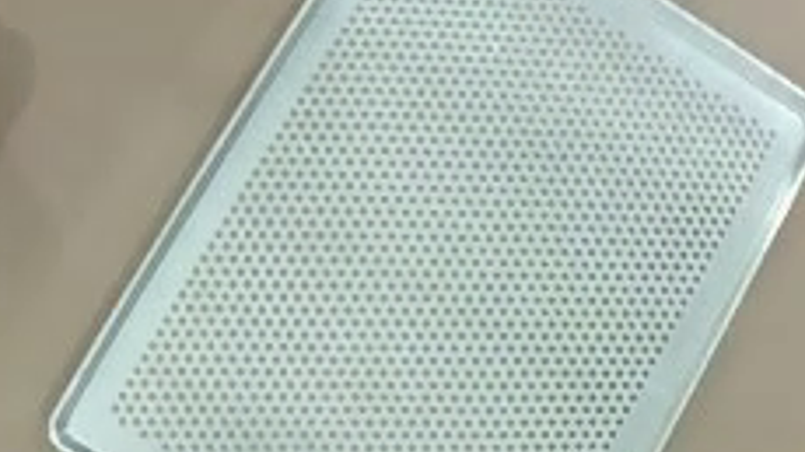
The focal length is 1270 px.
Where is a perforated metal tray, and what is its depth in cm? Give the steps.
Location: (404, 352)
Endpoints: (221, 137), (680, 413)
Size in pixels = √((680 - 221)² + (413 - 137)²) = 536 px
Actual size ≈ 30.8 cm
Distance = focal length · actual size / size in pixels = 1270 · 30.8 / 536 = 73.0 cm
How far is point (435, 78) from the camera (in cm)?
72.2
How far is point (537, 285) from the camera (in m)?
0.723
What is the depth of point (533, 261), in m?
0.723
